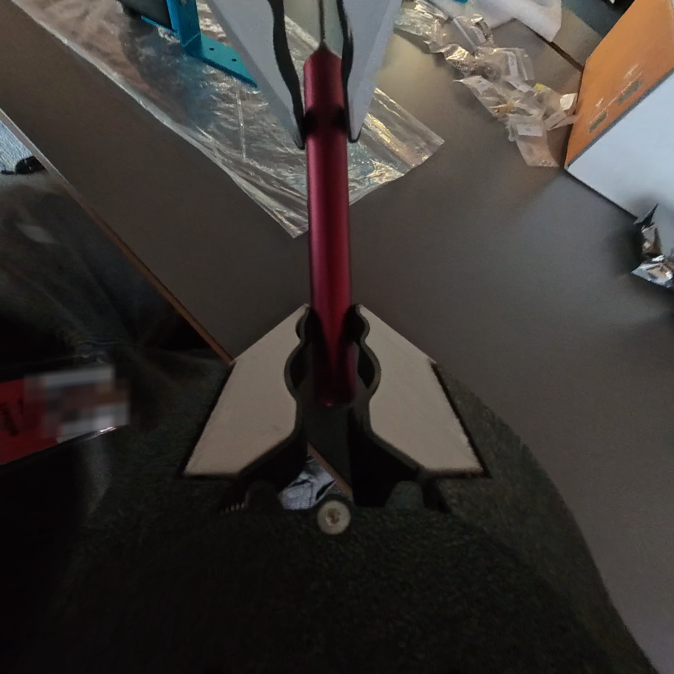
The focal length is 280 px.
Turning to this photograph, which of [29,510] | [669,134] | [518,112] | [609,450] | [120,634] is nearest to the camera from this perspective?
[120,634]

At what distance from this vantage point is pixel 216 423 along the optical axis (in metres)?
0.074

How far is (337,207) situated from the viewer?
0.128m

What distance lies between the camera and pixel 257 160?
185mm

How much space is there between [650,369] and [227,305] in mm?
299

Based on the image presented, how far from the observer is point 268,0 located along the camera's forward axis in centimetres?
9.2

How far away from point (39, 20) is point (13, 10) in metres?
0.015

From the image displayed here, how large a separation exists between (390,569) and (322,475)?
0.305m

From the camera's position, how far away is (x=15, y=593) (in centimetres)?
17.8

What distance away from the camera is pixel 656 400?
20.0cm

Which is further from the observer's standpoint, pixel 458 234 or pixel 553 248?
pixel 553 248

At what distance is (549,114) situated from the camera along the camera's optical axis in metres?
0.305

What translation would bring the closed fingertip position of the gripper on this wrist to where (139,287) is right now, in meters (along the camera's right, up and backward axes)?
(-0.228, 0.042, -0.175)

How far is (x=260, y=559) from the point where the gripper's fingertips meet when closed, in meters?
0.118

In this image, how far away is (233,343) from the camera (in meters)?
0.141

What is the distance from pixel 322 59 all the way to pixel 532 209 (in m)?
0.209

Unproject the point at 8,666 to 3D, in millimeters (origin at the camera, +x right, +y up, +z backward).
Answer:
(-198, -199, -171)

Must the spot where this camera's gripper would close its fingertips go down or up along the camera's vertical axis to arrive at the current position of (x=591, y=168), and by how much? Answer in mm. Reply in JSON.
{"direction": "up", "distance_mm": 143}

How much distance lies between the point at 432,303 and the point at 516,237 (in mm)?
108

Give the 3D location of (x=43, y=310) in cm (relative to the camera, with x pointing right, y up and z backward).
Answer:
(-27.1, 2.4, -26.1)

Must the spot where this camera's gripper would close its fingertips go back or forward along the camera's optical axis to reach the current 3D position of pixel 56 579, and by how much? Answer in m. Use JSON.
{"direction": "forward", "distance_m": 0.046}

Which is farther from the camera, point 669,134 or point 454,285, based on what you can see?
point 669,134

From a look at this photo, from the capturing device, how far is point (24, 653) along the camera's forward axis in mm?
178

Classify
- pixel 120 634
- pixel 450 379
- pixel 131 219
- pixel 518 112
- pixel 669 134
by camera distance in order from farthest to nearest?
pixel 518 112 → pixel 669 134 → pixel 131 219 → pixel 450 379 → pixel 120 634

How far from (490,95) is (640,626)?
0.416m

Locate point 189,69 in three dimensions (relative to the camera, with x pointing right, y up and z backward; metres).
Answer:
(-0.103, 0.187, -0.198)
